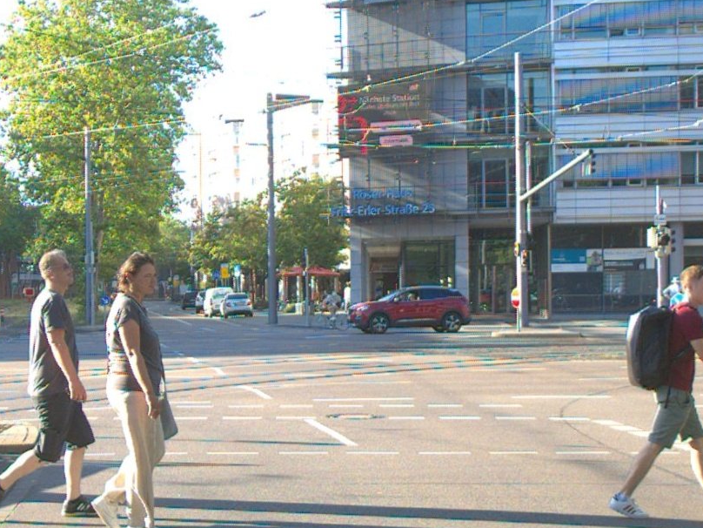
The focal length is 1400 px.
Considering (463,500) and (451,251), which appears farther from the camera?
(451,251)

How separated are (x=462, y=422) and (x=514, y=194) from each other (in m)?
46.8

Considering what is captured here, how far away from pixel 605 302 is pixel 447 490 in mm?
57247

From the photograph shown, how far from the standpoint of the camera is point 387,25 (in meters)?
68.7

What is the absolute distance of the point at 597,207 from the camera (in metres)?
65.3

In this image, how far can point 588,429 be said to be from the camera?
1659 cm

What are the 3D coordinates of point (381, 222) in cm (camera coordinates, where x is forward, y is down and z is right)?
(6840, -188, 144)

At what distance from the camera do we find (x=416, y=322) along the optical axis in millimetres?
50631

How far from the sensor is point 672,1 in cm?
6528

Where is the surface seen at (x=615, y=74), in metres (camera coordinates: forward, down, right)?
(65.34, -8.18, 11.94)

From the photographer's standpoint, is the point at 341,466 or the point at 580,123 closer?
the point at 341,466

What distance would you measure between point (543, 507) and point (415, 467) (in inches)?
91.5

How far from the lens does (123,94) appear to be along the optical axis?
228ft

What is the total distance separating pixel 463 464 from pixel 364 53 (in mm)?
57117

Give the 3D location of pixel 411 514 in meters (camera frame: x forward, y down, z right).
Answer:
(9.94, 1.68, 0.41)

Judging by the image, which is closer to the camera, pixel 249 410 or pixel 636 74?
pixel 249 410

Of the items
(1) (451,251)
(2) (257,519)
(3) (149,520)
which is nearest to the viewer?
(3) (149,520)

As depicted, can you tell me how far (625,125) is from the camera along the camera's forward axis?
65.3m

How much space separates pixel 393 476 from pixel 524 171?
52275 millimetres

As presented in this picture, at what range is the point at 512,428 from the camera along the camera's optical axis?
653 inches

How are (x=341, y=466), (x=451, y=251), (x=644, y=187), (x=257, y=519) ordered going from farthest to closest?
(x=451, y=251) → (x=644, y=187) → (x=341, y=466) → (x=257, y=519)

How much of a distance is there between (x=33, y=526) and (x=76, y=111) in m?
66.3

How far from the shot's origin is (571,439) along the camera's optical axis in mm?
15412
